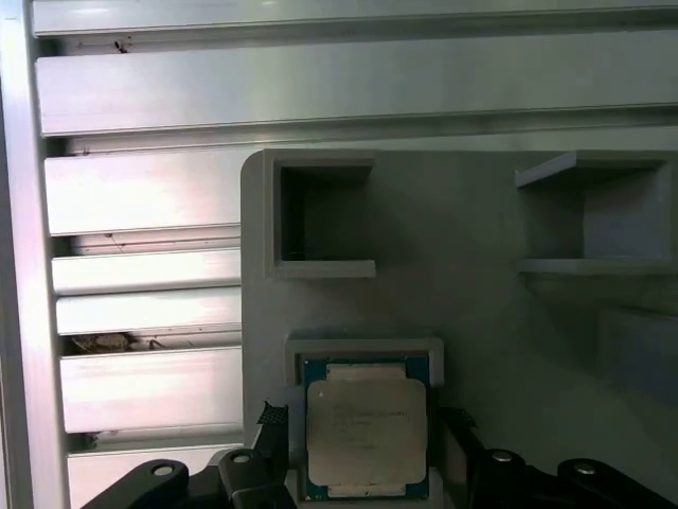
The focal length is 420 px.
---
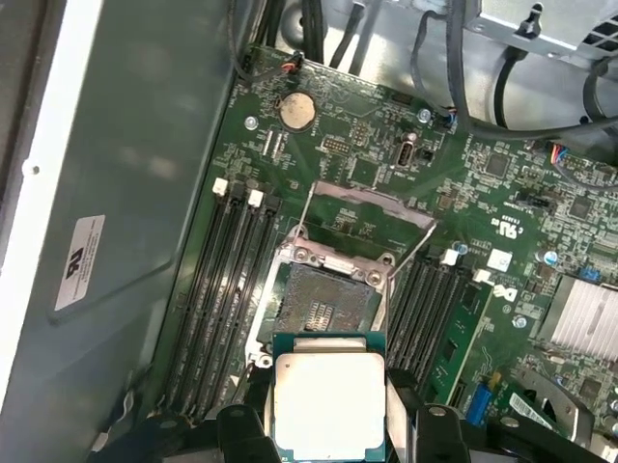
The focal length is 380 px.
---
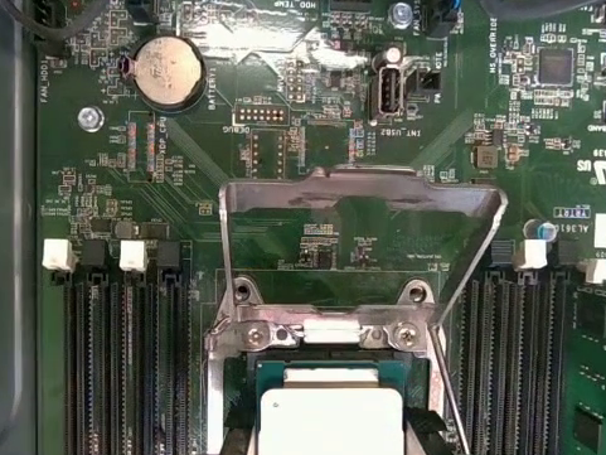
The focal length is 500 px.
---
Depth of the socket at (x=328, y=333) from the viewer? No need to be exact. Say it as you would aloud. sixteen centimetres
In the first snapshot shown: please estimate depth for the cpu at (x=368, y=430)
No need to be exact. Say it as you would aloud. fifteen centimetres
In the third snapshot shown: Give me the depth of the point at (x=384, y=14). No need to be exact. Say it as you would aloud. sixteen centimetres
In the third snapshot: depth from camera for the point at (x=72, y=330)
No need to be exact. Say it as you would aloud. fifteen centimetres
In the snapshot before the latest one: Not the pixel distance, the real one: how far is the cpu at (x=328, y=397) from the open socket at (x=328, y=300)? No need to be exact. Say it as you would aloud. nine centimetres
